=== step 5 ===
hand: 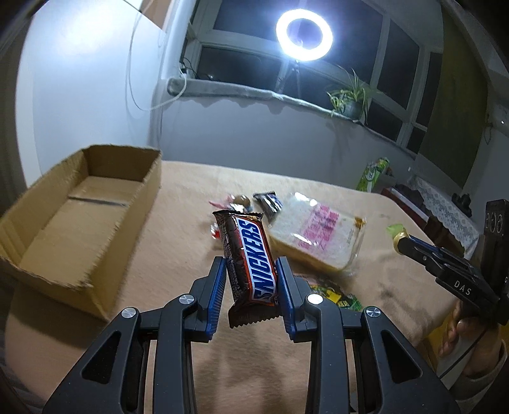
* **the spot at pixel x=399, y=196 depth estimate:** 791 millimetres.
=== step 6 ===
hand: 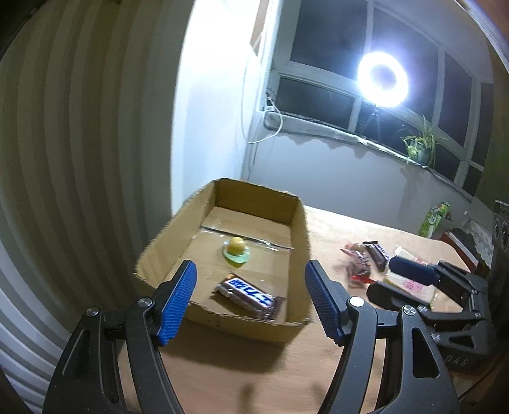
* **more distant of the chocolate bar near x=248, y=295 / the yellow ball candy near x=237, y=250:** The yellow ball candy.
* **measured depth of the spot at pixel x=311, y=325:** 185 millimetres.
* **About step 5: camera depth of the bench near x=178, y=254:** 193 millimetres.
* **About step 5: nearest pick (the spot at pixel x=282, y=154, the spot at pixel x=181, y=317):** The spot at pixel x=181, y=317.
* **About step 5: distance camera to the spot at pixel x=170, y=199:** 267 millimetres.
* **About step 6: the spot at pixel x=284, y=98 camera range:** 1260 millimetres.
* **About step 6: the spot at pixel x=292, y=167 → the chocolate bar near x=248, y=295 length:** 685 millimetres.
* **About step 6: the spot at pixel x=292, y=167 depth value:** 791 millimetres.
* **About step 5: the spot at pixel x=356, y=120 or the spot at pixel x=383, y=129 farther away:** The spot at pixel x=383, y=129.
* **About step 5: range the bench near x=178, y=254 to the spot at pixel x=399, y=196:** 1034 millimetres.
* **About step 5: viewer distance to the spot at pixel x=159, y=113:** 619 millimetres.
